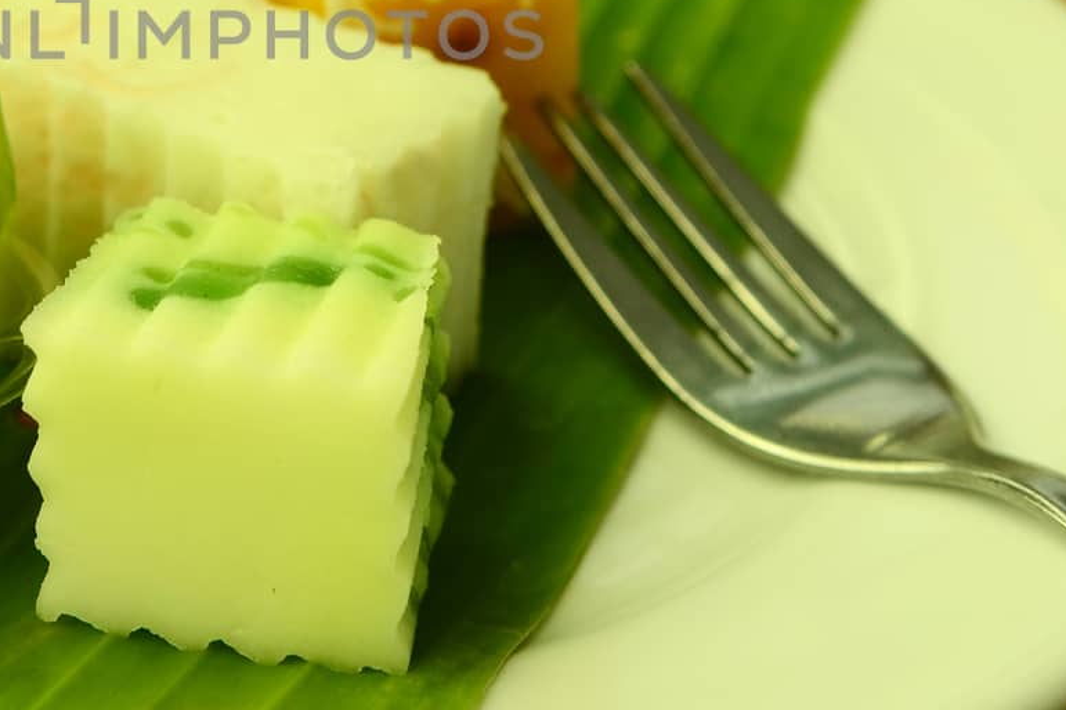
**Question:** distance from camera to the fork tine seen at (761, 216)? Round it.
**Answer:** Approximately 29 cm.

